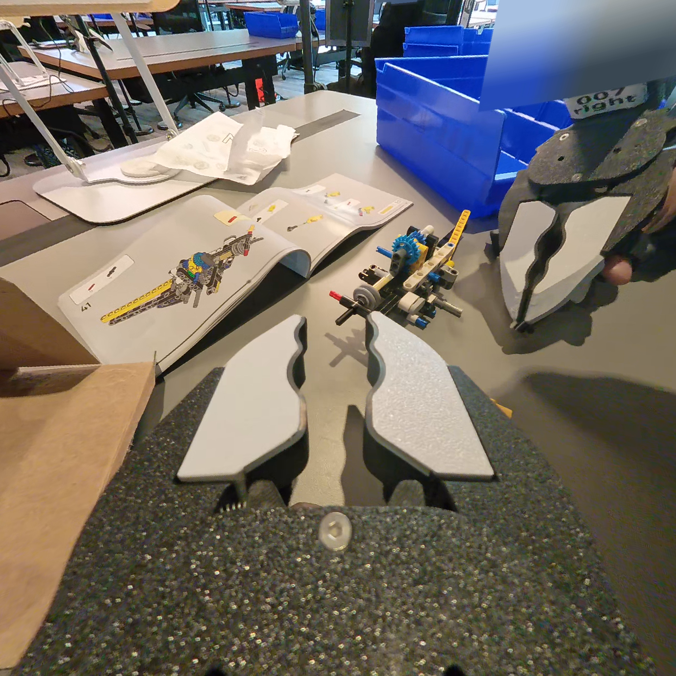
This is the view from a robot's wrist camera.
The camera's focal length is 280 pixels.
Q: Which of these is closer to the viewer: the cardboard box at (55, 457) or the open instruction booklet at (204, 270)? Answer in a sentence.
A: Of the two, the cardboard box at (55, 457) and the open instruction booklet at (204, 270), the one nearest the camera is the cardboard box.
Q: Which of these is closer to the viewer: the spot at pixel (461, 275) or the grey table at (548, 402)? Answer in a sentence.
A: Of the two, the spot at pixel (461, 275) and the grey table at (548, 402), the one nearest the camera is the grey table at (548, 402).
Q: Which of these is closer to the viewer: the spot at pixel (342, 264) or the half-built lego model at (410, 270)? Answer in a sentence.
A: Of the two, the spot at pixel (342, 264) and the half-built lego model at (410, 270), the one nearest the camera is the half-built lego model at (410, 270).
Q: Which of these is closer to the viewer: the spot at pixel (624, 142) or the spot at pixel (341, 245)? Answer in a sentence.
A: Of the two, the spot at pixel (624, 142) and the spot at pixel (341, 245), the one nearest the camera is the spot at pixel (624, 142).
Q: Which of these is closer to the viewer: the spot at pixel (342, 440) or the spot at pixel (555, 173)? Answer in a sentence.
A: Of the two, the spot at pixel (342, 440) and the spot at pixel (555, 173), the one nearest the camera is the spot at pixel (342, 440).
